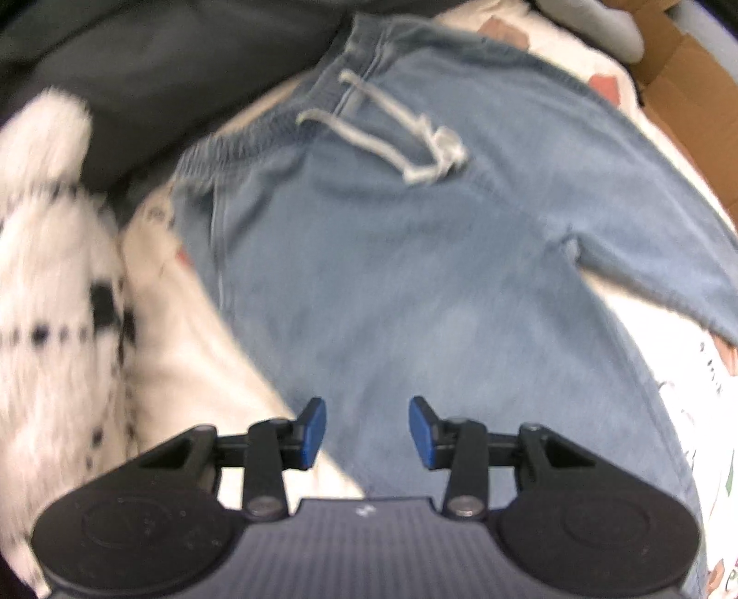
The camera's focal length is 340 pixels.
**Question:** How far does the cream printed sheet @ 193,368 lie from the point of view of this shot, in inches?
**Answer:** 10.2

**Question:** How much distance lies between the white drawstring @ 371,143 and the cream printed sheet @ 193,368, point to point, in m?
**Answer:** 0.247

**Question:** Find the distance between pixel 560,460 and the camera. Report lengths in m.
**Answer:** 0.074

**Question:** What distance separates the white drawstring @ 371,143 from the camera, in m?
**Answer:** 0.275

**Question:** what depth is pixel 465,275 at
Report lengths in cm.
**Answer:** 25.0

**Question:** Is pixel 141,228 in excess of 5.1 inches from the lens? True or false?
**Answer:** True.

